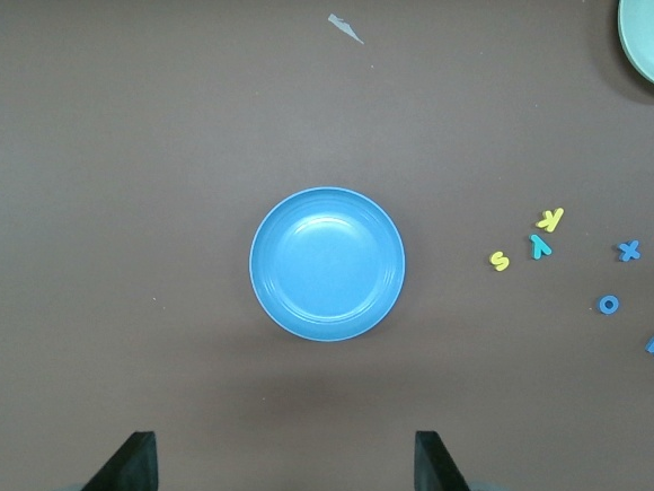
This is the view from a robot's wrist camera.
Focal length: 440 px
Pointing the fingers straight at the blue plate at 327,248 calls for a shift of 0.026m to the right and 0.061m up.
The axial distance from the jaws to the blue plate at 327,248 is 0.408m.
